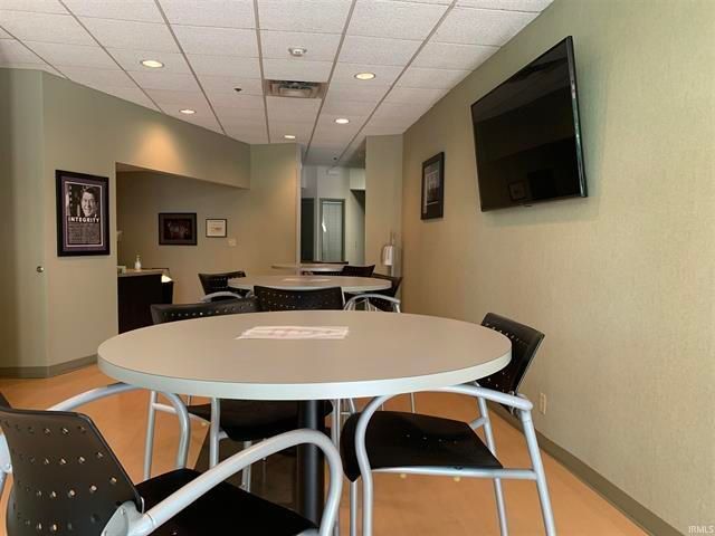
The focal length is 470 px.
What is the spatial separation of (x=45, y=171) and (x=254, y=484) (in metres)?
3.37

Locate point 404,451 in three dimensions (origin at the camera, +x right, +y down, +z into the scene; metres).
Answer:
(0.14, 0.53, 1.38)

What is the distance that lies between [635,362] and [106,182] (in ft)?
15.4

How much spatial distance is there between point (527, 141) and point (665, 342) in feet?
4.56

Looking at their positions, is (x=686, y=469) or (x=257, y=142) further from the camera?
(x=257, y=142)

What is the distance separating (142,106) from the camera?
5.11 metres

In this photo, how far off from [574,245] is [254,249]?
18.0 ft

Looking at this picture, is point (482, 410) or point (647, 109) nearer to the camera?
point (482, 410)

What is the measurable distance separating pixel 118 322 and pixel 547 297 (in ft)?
14.6

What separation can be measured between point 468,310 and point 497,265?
26.0 inches

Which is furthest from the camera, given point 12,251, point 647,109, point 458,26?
point 12,251

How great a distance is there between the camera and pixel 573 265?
253cm

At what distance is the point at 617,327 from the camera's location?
219cm

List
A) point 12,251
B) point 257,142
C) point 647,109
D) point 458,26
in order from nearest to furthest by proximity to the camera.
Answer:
point 647,109 → point 458,26 → point 12,251 → point 257,142

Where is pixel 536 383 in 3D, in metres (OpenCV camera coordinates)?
(1.10, 0.71, 2.92)

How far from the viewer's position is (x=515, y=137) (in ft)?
9.63

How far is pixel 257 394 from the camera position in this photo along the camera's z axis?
908mm

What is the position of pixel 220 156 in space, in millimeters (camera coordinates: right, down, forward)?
(-1890, -1535, 6555)

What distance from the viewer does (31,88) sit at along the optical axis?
4.02m

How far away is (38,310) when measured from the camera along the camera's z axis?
13.5 feet

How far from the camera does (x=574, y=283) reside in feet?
8.28

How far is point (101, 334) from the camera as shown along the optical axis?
15.4 feet

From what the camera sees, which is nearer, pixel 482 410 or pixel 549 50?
pixel 482 410
